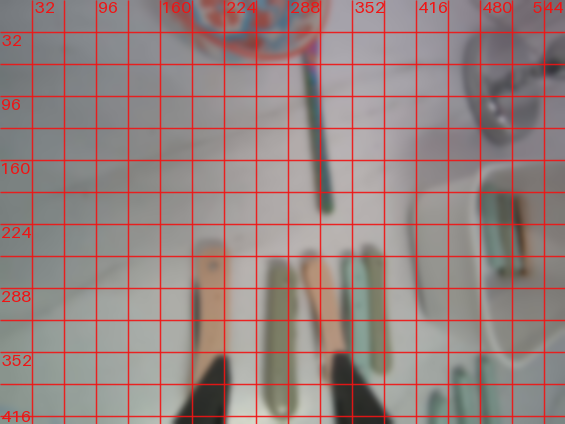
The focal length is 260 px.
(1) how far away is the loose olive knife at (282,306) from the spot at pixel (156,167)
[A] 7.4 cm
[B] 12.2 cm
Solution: B
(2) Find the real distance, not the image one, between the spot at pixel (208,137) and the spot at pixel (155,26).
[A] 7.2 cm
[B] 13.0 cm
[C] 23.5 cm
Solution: A
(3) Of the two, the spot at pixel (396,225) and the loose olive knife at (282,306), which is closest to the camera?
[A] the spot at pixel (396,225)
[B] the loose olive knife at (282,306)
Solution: B
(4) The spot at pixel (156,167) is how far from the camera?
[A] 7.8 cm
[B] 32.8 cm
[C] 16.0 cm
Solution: C
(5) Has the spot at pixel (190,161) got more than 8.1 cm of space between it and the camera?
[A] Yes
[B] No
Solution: A
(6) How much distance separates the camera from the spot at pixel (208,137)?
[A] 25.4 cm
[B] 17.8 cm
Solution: B
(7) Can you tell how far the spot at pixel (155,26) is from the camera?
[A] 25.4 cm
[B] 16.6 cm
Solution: B
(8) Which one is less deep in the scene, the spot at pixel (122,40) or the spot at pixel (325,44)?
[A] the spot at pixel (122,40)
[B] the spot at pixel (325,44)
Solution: A
